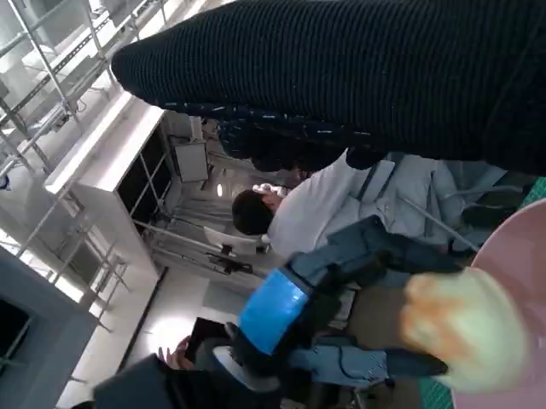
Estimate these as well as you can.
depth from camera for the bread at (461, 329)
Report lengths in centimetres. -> 18.5 centimetres
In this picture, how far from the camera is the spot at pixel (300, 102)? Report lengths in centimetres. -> 11.1 centimetres
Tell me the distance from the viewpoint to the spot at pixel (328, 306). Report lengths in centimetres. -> 21.8 centimetres
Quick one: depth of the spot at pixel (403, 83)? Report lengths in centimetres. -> 10.4 centimetres
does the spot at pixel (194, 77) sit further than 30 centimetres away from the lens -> No
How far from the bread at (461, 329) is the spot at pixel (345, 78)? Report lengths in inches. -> 6.1 inches
